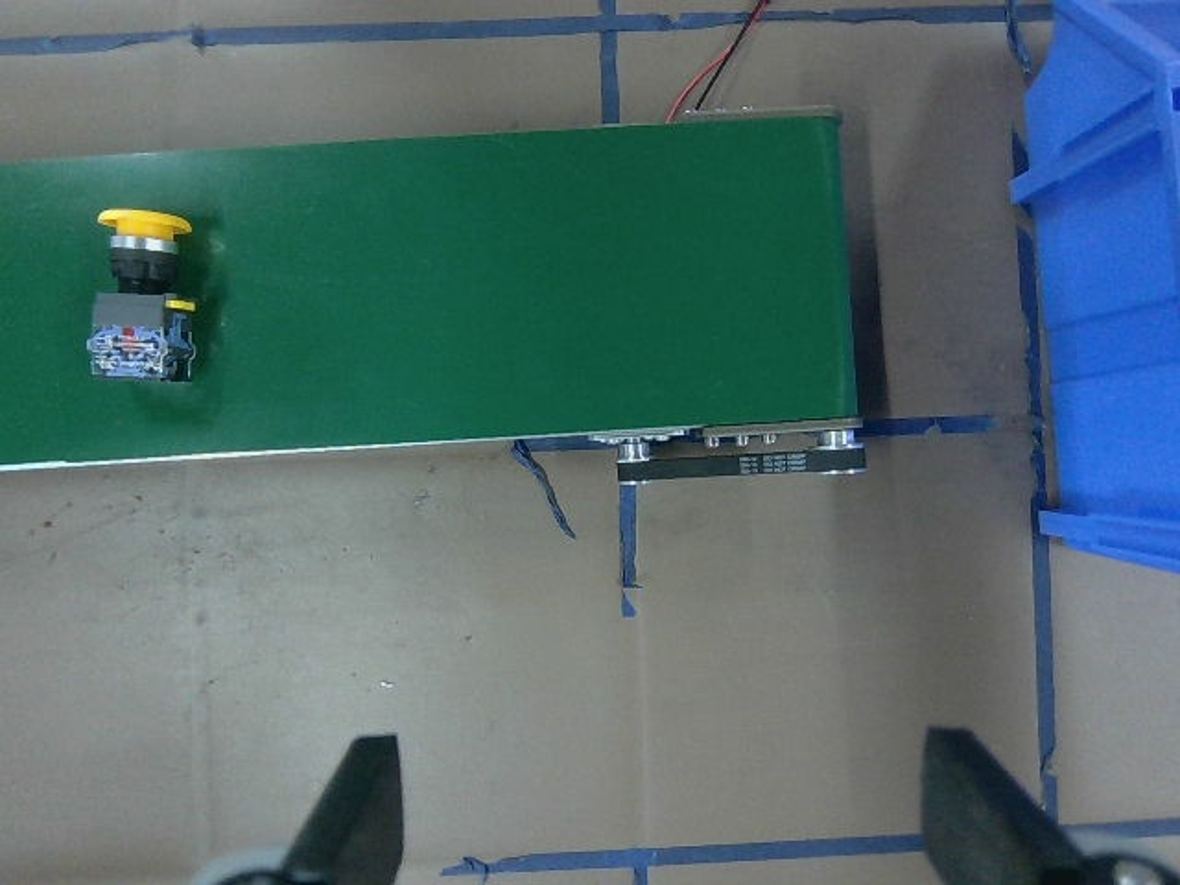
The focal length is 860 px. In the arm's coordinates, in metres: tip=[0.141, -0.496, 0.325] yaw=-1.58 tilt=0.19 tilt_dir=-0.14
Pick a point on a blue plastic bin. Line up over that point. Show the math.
Blue plastic bin: pixel (1099, 188)
Going straight down, the gripper lands at: (604, 586)
Offset right in the picture: about 0.248 m
Offset up in the picture: about 0.197 m
Picture right, in the arm's axes = (cos(yaw), sin(yaw)) = (cos(-1.58), sin(-1.58)) = (-0.009, -1.000)
Picture up, in the arm's axes = (-sin(yaw), cos(yaw)) = (1.000, -0.009)
Move = offset right * picture right + offset up * picture up = 0.248 * (-0.009, -1.000) + 0.197 * (1.000, -0.009) = (0.195, -0.250) m
Goal = tip + move = (0.141, -0.496) + (0.195, -0.250) = (0.336, -0.746) m
Length of the move = sqrt(0.195^2 + (-0.250)^2) = 0.317 m
Lined up before moving (within 0.02 m)? 0.317 >= 0.02, so no
